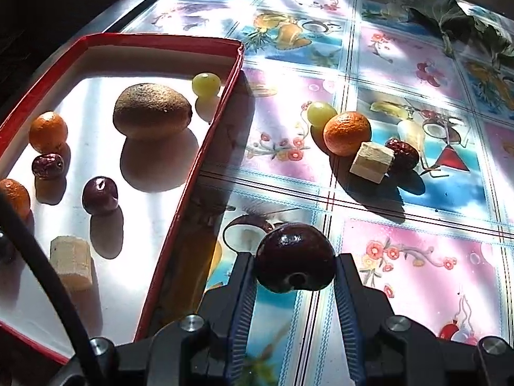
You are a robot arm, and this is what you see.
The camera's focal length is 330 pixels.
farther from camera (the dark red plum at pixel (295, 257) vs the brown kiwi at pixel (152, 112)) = brown kiwi
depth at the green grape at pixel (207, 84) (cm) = 26.4
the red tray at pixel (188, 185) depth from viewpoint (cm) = 18.9
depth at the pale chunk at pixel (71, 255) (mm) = 152
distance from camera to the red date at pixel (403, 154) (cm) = 24.0
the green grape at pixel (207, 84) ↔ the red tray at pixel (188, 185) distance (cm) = 11.4
